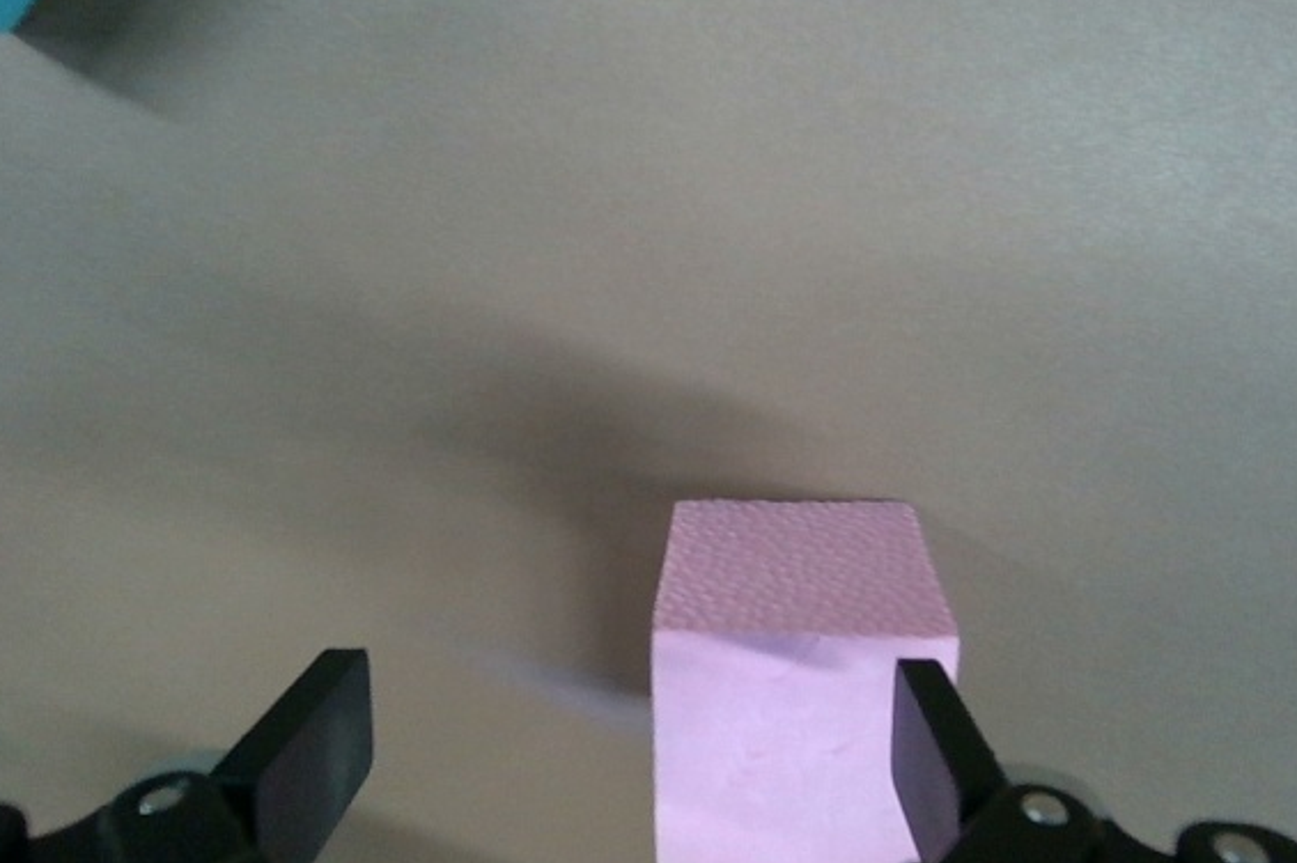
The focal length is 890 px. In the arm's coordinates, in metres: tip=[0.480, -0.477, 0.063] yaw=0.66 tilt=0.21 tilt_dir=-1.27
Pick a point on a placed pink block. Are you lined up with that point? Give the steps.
Placed pink block: pixel (790, 602)
Going straight down, the gripper lands at: (639, 669)
Error right in the image ~ 0.029 m
Error up in the image ~ 0.008 m
Image right, in the arm's axes = (cos(yaw), sin(yaw)) = (cos(0.66), sin(0.66)) = (0.790, 0.613)
Image up, in the arm's axes = (-sin(yaw), cos(yaw)) = (-0.613, 0.790)
Move = error right * image right + error up * image up = 0.029 * (0.790, 0.613) + 0.008 * (-0.613, 0.790) = (0.018, 0.024) m
New position = tip + move = (0.480, -0.477) + (0.018, 0.024) = (0.498, -0.453) m
Distance to move = sqrt(0.018**2 + 0.024**2) = 0.030 m
Lined up (within 0.02 m)? 0.030 >= 0.02, so no
